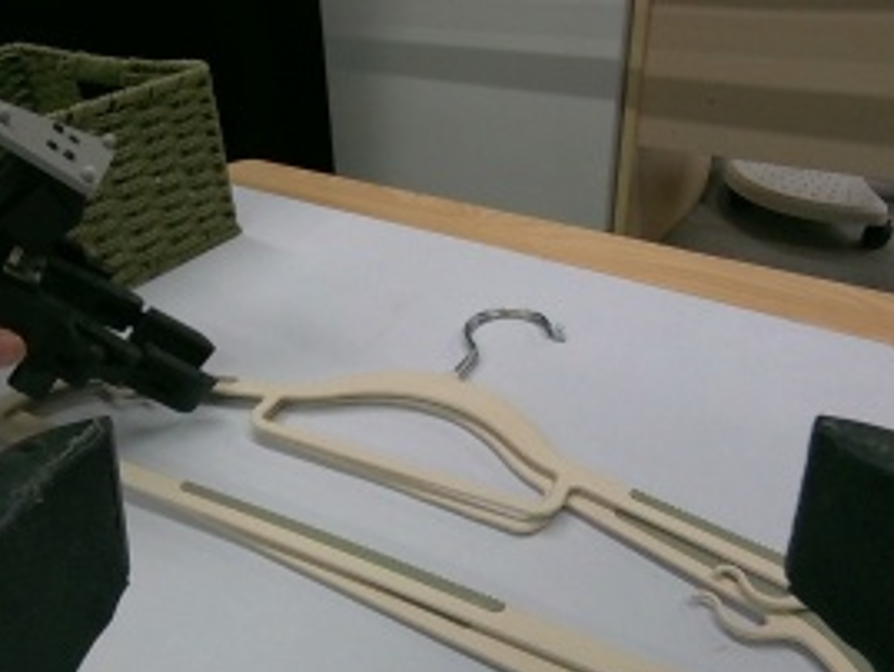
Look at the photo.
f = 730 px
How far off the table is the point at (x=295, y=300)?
0.0 centimetres
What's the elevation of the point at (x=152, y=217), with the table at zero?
4.1 centimetres
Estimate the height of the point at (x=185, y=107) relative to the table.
10.0 centimetres
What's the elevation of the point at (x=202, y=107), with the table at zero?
9.6 centimetres
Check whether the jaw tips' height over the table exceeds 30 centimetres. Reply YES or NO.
NO
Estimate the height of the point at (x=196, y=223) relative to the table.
2.4 centimetres
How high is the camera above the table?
22.0 centimetres
